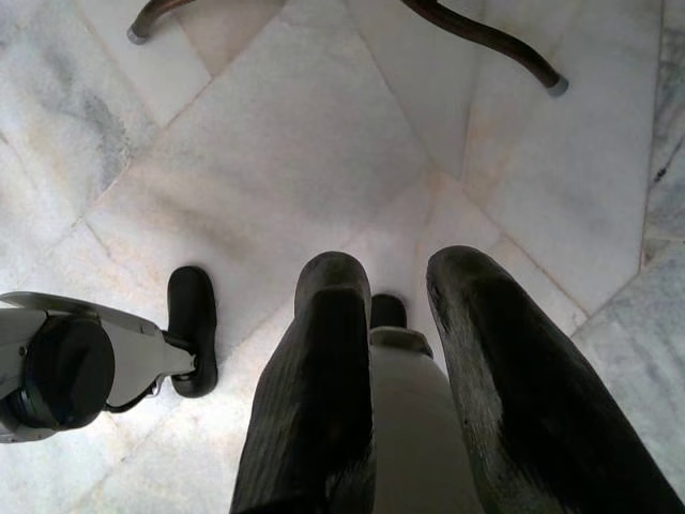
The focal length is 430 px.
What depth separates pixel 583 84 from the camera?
1.998 feet

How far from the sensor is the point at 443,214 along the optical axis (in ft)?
2.045

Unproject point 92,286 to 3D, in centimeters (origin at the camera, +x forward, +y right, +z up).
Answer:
(67.2, -39.1, -5.3)

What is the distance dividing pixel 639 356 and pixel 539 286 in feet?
0.554

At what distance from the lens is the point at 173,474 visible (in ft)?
2.173

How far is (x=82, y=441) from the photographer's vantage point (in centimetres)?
67.8

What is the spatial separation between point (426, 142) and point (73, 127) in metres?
0.546

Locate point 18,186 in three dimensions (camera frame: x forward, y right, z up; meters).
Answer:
(0.683, -0.515, 0.105)

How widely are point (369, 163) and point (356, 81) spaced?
0.395ft

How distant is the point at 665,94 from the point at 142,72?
0.763 metres

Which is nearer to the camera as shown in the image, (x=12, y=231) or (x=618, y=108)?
(x=618, y=108)

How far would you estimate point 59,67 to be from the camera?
0.673 meters

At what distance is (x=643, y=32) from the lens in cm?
60.3

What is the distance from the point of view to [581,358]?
65 millimetres

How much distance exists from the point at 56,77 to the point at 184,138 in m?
0.234

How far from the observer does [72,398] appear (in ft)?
1.052

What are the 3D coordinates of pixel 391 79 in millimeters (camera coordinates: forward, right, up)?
(625, 70, 250)

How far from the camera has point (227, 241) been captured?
649 millimetres

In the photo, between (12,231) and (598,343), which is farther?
(12,231)

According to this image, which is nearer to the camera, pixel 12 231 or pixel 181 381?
pixel 181 381

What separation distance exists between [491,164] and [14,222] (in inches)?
29.25
